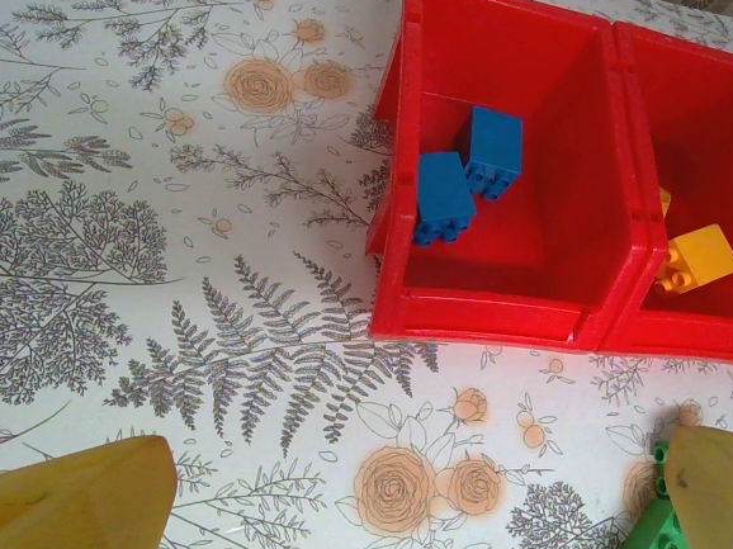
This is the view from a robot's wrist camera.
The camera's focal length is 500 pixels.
Q: How far must the end effector move forward until its tips are level with the green lego at (649, 548)? A rough figure will do.
A: 9 centimeters
Q: In the wrist camera image, what side-to-side and up-down translation aligns the tool tip with the green lego at (649, 548)? A rough figure will do.
A: Right by 12 centimeters and down by 16 centimeters
